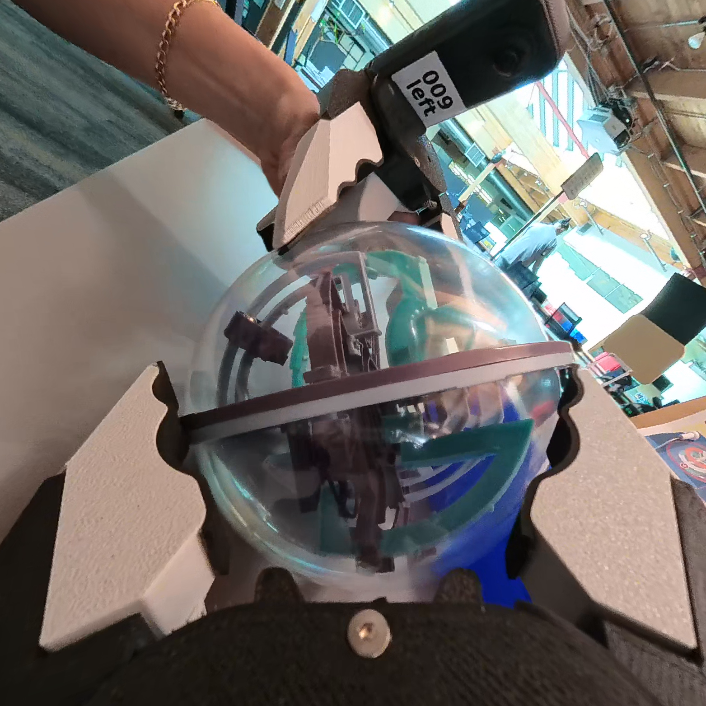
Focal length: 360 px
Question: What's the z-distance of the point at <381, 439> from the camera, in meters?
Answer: 0.104 m.

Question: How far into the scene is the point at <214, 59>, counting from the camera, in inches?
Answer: 9.4 in.

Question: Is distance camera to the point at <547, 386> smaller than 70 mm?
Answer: No.

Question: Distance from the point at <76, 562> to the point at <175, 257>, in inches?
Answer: 10.7 in.

